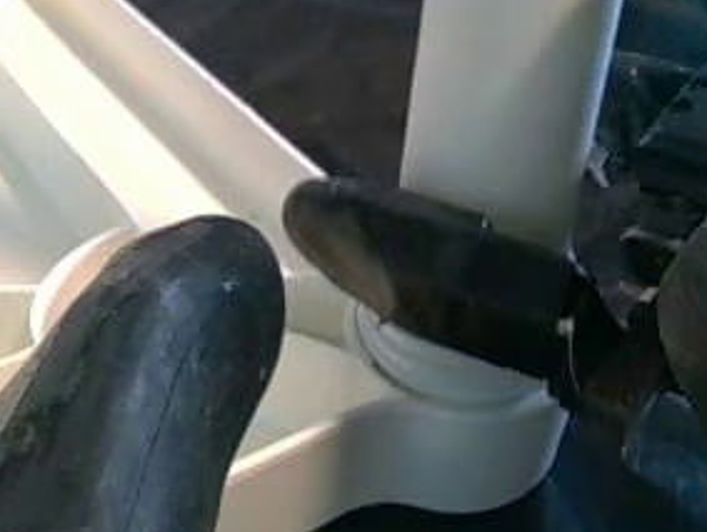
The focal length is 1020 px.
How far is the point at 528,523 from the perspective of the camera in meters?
0.227

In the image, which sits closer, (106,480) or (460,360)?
(106,480)

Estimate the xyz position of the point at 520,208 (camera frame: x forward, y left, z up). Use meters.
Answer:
(0.198, -0.033, 0.011)

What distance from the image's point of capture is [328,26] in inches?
16.86

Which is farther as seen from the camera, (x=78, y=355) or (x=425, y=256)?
(x=425, y=256)

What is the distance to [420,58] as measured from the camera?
0.639 feet

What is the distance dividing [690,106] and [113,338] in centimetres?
14.5

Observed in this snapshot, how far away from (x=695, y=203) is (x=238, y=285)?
0.121 metres

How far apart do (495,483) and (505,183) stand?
0.070 m

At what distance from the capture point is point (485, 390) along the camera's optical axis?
0.212m

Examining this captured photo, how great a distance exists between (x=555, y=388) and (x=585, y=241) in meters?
0.031

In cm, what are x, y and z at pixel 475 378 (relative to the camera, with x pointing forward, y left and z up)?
(21.1, -2.6, -2.3)

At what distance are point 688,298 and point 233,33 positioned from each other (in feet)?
1.157

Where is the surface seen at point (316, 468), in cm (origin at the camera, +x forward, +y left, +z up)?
(21.3, 0.7, -4.2)

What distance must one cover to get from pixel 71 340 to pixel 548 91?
0.130 m

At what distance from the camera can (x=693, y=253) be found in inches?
3.88

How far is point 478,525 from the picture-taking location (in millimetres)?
226

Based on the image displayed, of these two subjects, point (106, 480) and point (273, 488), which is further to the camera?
point (273, 488)

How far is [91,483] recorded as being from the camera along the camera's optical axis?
64mm

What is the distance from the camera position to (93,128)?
32.3 cm

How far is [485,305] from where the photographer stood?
0.626 feet
